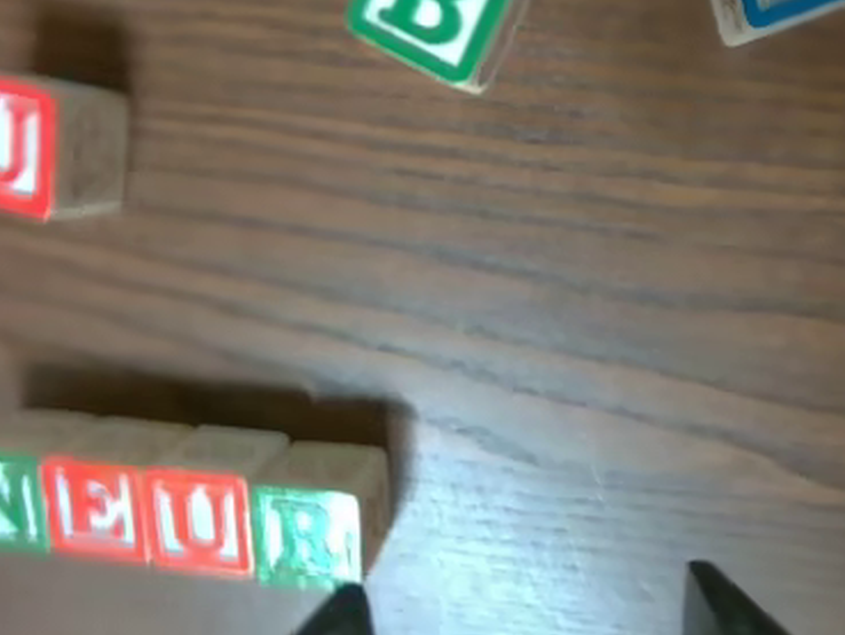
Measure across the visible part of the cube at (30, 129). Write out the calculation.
Physical size ≈ 3.3 cm
Endpoints: (21, 214), (37, 76)
Size in pixels = √((37 − 21)² + (214 − 76)²) = 139 px
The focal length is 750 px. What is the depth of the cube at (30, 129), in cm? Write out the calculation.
Depth = focal length × physical size ÷ size in pixels = 750 × 3.3 ÷ 139 = 17.8 cm
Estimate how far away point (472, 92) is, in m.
0.189
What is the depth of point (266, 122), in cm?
19.8
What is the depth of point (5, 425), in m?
0.222
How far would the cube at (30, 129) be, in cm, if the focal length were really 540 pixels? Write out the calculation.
Depth = focal length × physical size ÷ size in pixels = 540 × 3.3 ÷ 139 = 12.8 cm
